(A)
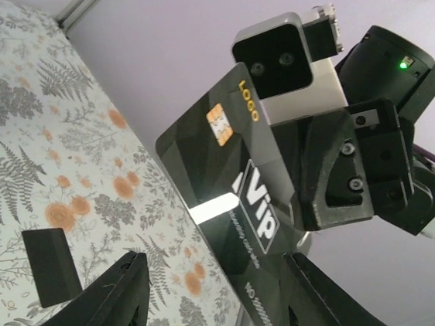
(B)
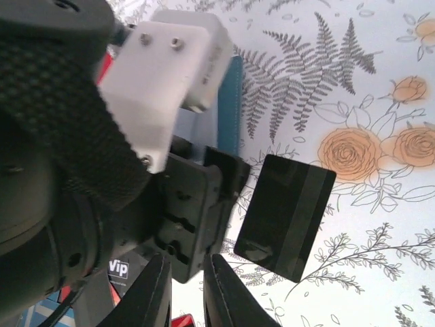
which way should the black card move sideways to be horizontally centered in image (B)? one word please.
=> Left
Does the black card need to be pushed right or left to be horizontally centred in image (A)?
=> Right
